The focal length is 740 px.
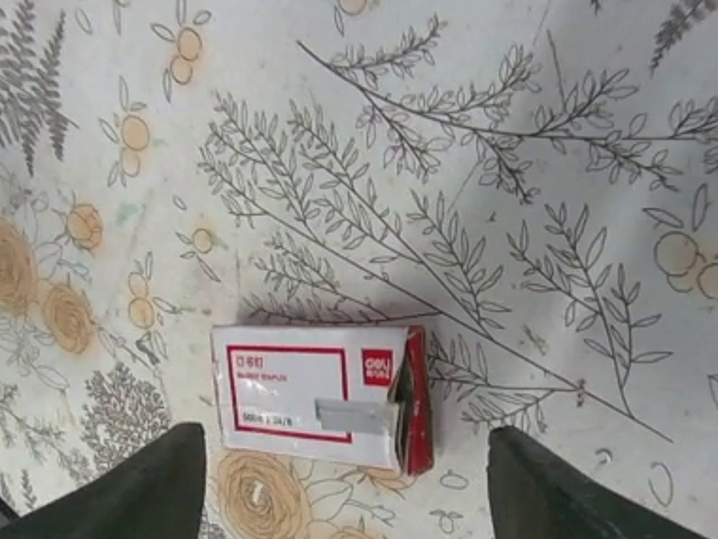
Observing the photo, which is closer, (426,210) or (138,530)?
(138,530)

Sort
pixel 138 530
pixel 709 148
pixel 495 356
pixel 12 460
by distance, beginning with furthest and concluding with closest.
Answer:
pixel 12 460 → pixel 495 356 → pixel 709 148 → pixel 138 530

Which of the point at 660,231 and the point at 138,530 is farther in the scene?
the point at 660,231

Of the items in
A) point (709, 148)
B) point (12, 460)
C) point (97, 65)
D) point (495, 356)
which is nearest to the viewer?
point (709, 148)

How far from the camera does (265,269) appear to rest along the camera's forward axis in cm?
22.5

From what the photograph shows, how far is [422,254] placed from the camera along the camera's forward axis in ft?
0.641

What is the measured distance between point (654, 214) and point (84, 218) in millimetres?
193

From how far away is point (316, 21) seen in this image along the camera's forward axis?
202 mm

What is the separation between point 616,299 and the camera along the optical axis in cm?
17.0

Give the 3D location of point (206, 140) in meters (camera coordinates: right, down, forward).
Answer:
(-0.046, -0.039, 0.229)

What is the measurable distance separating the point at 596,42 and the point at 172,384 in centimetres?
17.2

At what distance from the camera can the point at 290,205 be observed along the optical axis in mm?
216

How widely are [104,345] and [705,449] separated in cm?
20.4

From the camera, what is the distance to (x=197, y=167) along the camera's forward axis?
0.764 ft

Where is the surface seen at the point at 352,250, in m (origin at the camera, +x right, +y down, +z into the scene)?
(-0.002, -0.005, 0.207)

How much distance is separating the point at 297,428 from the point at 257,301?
0.139ft

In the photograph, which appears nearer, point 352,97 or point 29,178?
point 352,97

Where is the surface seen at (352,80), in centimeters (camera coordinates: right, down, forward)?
(-0.2, -4.9, 19.9)

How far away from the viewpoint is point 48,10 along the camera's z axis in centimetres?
25.8

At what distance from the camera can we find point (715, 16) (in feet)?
0.500

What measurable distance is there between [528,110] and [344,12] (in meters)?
0.056

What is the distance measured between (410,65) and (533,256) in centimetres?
5.6

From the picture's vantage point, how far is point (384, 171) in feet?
0.648
